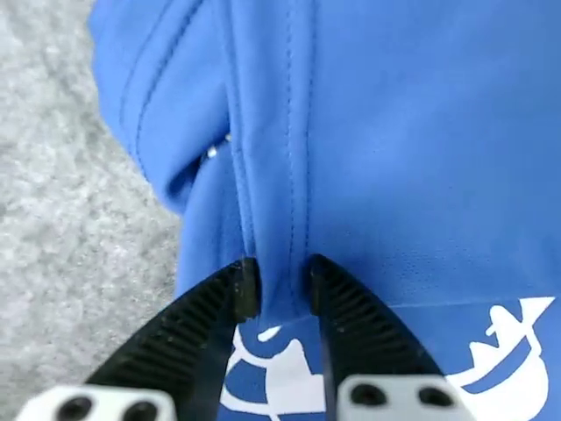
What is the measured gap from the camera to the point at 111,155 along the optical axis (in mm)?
145

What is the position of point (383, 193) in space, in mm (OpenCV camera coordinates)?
(40, -4, 139)

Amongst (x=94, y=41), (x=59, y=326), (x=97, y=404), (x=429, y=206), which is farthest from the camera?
(x=59, y=326)

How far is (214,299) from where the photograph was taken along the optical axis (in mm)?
109

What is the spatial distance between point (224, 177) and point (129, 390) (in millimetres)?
74

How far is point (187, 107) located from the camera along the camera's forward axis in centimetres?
12.0

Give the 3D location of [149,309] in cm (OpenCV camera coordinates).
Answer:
(-5.2, 4.5, 17.2)

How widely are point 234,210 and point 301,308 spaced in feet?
0.152

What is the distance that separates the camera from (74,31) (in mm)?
129

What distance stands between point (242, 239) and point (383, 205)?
5.1 centimetres

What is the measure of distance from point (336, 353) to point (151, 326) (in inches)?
1.73

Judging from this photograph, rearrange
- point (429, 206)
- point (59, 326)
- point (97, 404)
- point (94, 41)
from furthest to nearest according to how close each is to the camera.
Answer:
point (59, 326) > point (429, 206) > point (94, 41) > point (97, 404)

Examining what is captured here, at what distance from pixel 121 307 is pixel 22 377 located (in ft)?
0.204

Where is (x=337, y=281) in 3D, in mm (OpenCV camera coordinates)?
(20, 22, 116)

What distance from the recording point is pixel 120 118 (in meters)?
0.127

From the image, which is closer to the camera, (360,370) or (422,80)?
(360,370)

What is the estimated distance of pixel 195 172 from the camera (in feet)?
0.443

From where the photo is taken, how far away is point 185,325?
0.098 m

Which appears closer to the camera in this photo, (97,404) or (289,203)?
(97,404)

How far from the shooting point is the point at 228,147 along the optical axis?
0.417 ft

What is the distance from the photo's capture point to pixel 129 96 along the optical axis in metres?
0.121

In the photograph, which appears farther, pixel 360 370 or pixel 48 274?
pixel 48 274

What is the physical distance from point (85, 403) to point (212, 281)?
0.162 feet
